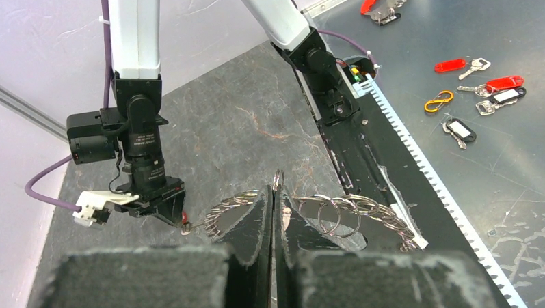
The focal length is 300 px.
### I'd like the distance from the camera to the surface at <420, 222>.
0.394 m

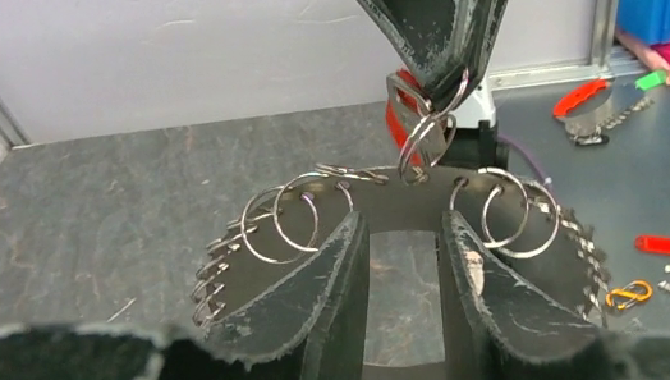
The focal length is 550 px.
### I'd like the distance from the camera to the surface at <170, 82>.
0.952 m

